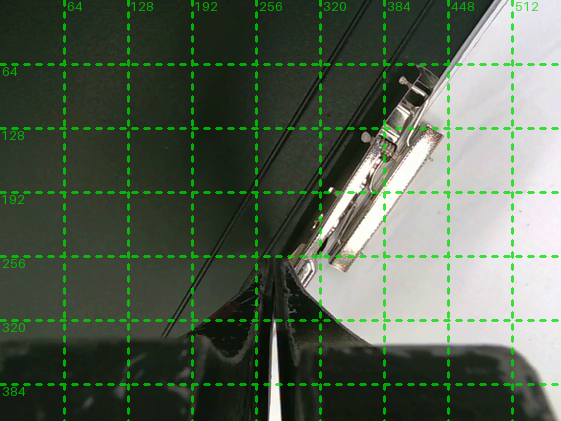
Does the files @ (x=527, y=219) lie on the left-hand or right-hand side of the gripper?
Right
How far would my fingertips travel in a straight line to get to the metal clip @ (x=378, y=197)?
5.2 cm
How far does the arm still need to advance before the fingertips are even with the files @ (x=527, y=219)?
3.0 cm
